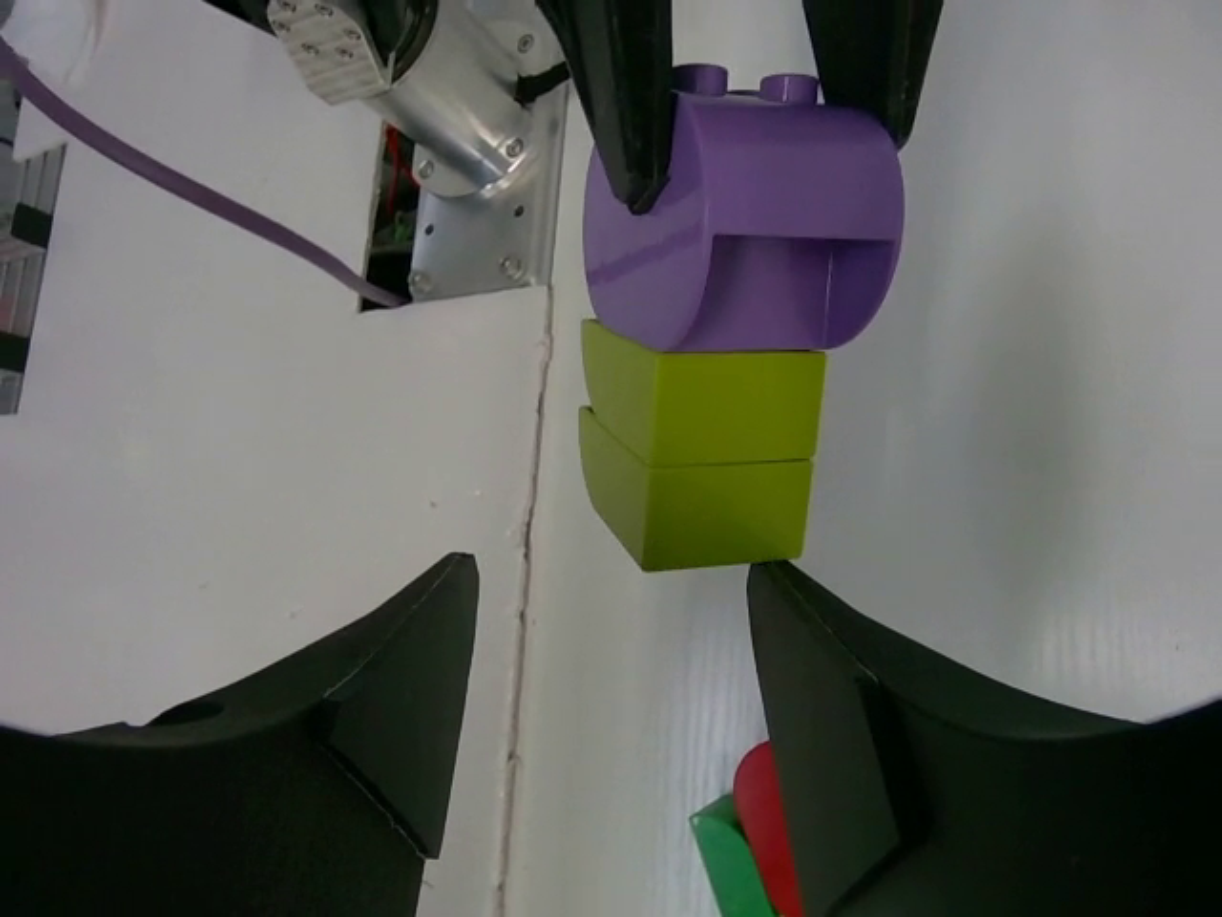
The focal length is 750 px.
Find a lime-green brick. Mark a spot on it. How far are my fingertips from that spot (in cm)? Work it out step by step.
Where the fingertips would meet: pixel (611, 577), depth ≈ 14.9 cm
Lime-green brick: pixel (680, 409), depth ≈ 12.4 cm
Forward = object depth - fingertip depth = 12.4 - 14.9 = -2.5 cm
Right of the fingertips ≈ 1.2 cm
Down from the fingertips ≈ -3.1 cm
Distance = √(forward² + right² + down²) = √((-2.5)² + 1.2² + (-3.1)²) = 4.2 cm
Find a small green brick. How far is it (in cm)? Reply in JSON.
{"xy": [728, 858], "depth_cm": 26.1}
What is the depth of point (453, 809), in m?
0.349
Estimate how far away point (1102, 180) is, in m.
0.265
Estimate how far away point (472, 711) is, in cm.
35.2
